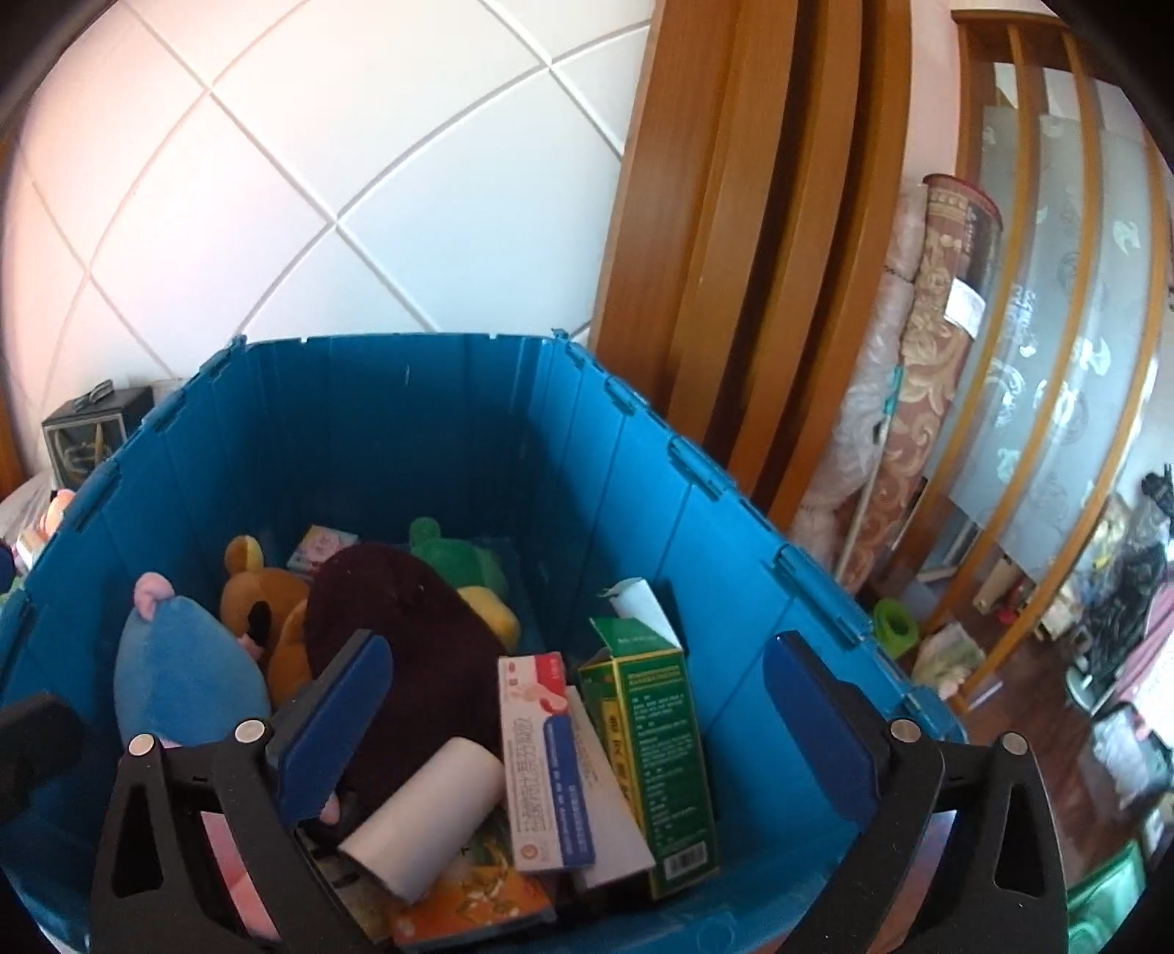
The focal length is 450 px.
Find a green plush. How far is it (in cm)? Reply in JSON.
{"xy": [462, 564], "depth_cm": 45.7}
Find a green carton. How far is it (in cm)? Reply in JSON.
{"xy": [637, 697], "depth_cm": 23.6}
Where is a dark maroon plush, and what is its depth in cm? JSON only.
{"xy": [376, 588], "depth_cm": 26.6}
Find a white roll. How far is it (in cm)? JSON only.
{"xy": [425, 823], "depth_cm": 16.8}
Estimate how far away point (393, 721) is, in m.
0.216
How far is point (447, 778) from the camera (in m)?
0.193
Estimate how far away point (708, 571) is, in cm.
25.2
